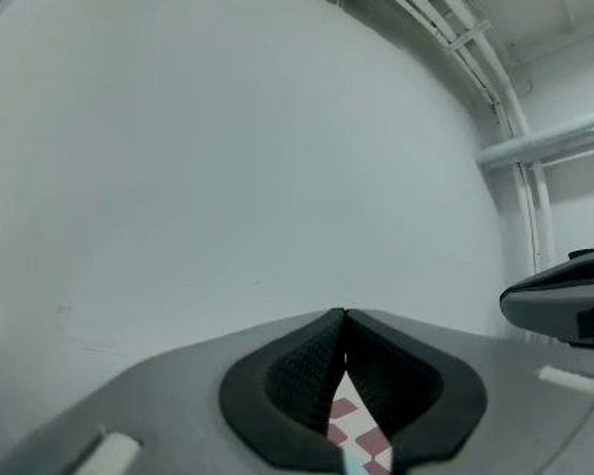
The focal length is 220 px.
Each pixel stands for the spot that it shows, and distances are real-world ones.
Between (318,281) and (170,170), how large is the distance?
55.1cm

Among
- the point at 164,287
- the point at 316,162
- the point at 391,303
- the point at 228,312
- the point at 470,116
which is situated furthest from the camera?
the point at 470,116

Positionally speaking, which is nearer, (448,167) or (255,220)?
(255,220)

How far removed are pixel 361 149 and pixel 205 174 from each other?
618 mm

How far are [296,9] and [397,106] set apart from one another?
0.76 m

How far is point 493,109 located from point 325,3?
192.8 cm

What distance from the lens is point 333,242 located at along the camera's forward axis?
75.8cm

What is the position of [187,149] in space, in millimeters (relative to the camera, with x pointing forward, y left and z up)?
(585, 321, 240)

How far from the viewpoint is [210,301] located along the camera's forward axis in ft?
1.94

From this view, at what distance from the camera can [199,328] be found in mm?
571

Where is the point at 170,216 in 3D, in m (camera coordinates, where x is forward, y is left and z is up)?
(0.562, 0.338, 0.048)

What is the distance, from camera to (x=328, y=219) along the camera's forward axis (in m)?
0.76

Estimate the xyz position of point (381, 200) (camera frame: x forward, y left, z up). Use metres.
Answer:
(0.872, -0.358, 0.154)

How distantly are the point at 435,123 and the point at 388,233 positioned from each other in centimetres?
97.2

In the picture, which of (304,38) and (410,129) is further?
(410,129)

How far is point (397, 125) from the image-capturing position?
3.211ft

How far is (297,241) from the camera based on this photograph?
70.4 centimetres

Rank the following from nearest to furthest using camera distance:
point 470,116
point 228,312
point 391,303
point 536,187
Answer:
point 228,312 < point 391,303 < point 536,187 < point 470,116

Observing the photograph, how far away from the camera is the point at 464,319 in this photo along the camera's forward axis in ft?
3.63

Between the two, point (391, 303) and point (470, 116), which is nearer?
point (391, 303)

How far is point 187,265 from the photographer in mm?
574

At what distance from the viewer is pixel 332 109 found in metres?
0.80

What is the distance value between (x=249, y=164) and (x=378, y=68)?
99.7 cm
